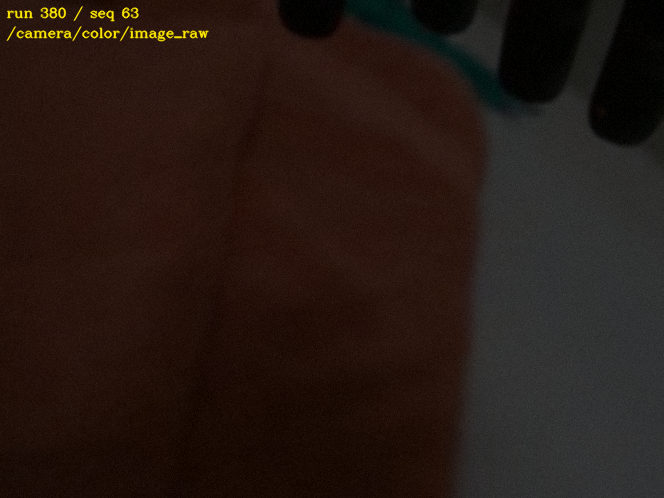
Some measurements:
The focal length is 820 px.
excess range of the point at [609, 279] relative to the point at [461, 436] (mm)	171
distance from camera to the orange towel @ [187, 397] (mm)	213
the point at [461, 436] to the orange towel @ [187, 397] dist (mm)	95
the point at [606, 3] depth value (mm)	728
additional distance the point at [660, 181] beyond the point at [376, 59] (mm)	234
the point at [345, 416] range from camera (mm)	234
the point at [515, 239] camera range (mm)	410
